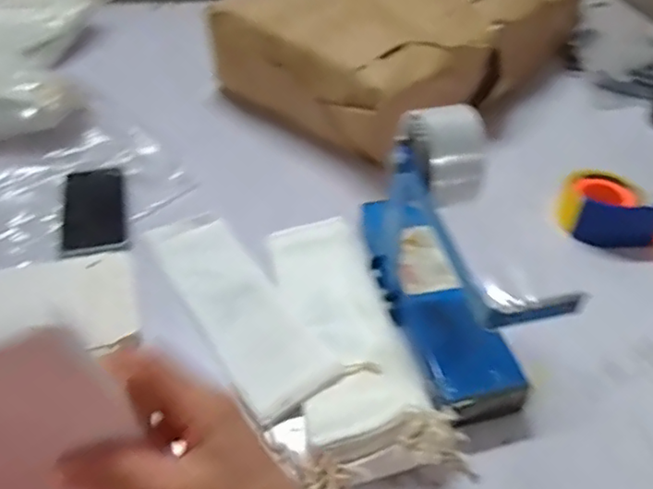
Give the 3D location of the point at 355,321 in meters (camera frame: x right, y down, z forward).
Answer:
(0.029, 0.078, 0.613)

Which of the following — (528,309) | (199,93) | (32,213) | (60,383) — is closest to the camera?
(60,383)

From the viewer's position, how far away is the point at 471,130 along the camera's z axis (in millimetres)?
525

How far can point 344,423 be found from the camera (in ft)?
1.72

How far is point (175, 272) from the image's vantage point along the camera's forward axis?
68.7 cm

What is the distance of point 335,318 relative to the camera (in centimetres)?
61.9

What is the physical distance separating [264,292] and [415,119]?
258 millimetres

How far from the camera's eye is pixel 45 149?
84.8cm

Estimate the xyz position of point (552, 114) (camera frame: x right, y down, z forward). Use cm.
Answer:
(37.0, -21.2, 97.5)

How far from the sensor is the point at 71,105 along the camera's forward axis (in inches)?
33.95

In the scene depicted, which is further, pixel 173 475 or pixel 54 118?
pixel 54 118

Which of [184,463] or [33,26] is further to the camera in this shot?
[33,26]

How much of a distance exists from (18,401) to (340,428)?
285 millimetres

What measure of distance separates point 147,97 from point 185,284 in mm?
404

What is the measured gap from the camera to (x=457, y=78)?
0.82 metres

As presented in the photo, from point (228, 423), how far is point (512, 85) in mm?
889

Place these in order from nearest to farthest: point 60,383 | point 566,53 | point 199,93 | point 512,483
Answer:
point 60,383
point 512,483
point 199,93
point 566,53

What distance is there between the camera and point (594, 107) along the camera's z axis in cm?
100.0

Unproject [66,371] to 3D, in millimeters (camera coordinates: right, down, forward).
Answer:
(-116, 57, 284)

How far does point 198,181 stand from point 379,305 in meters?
0.33

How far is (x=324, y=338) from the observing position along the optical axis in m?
0.60

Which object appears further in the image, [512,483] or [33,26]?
[33,26]

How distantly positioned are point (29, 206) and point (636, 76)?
0.95 meters
